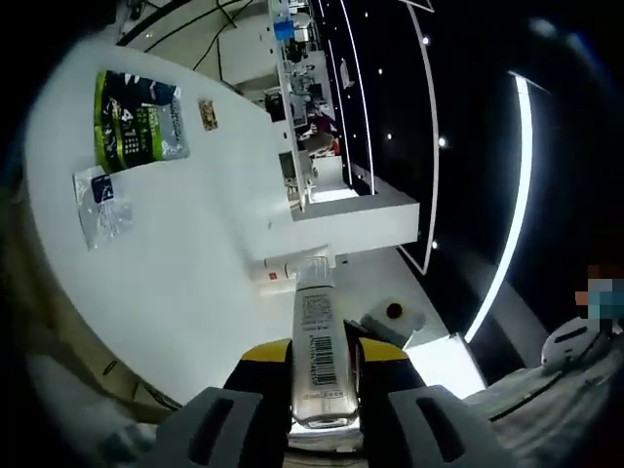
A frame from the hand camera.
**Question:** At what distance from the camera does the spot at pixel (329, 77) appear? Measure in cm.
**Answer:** 452 centimeters

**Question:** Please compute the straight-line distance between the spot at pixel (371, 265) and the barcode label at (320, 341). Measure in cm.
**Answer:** 379 centimeters

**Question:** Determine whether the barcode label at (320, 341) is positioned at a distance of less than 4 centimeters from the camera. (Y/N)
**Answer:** N

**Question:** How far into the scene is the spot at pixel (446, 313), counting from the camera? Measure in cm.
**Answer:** 268 centimeters

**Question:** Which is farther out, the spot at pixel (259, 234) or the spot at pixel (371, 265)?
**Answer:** the spot at pixel (371, 265)

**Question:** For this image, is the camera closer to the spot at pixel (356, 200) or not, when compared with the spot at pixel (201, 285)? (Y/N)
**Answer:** N

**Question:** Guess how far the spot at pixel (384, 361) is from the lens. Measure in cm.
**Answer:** 8 centimeters

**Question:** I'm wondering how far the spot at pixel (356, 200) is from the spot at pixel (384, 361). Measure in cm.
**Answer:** 324 centimeters

